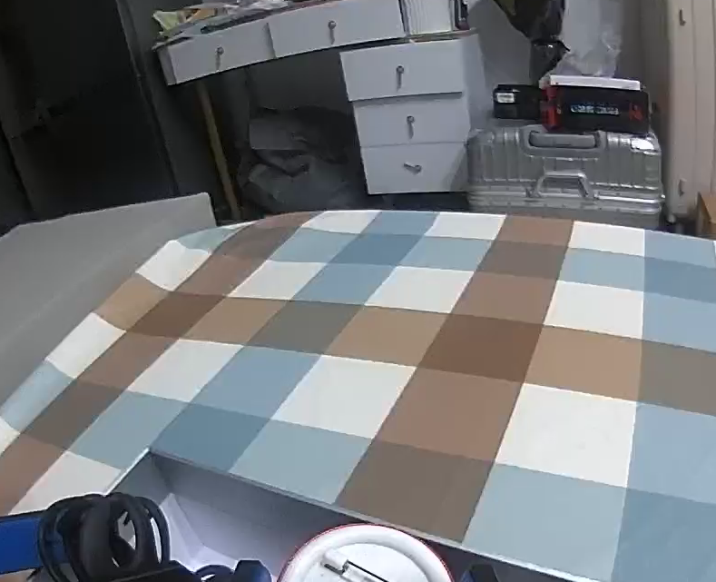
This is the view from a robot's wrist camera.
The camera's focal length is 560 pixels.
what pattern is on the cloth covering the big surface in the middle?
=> Checked
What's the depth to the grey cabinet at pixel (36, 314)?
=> 410 mm
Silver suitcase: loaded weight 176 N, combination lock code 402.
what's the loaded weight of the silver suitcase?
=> The silver suitcase's loaded weight is 176 N.
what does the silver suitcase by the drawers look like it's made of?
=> It looks like ribbed metal or a metallic-finish hard shell.
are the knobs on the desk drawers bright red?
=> No, they're silver-grey.
